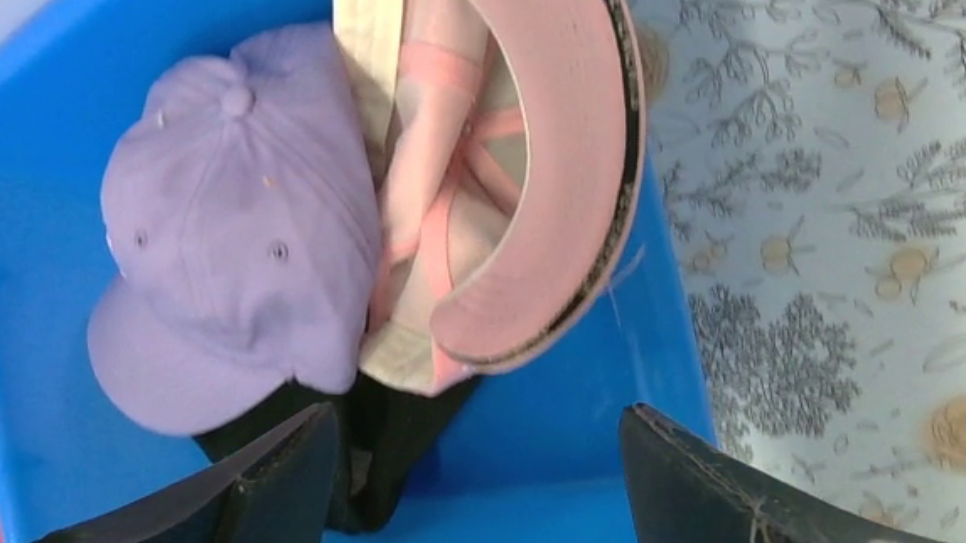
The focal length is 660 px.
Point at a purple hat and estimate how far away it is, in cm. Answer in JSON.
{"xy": [241, 208], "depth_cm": 27.1}
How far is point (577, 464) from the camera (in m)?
0.324
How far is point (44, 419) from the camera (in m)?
0.382
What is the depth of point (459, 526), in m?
0.314
